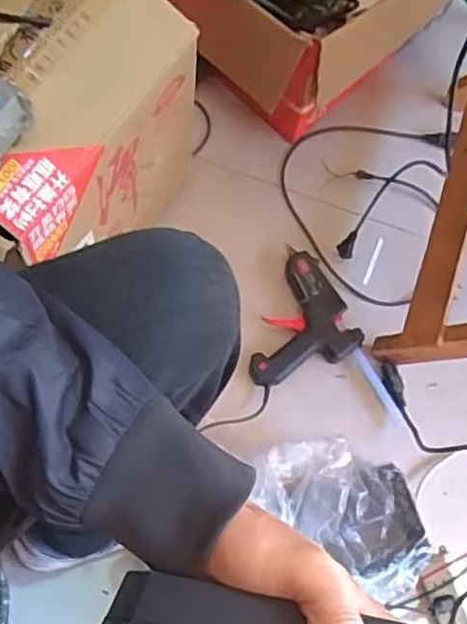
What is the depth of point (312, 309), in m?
0.915
